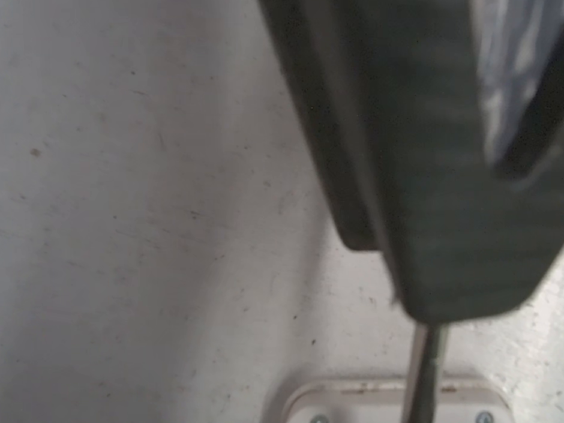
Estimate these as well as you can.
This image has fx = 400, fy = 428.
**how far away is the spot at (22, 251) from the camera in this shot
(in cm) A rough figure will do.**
12

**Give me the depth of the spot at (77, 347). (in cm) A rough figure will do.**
11

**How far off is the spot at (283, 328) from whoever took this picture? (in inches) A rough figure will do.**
4

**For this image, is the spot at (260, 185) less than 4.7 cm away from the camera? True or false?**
False

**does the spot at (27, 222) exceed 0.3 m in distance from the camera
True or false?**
False

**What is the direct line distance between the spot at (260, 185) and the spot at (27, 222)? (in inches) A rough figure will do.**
2

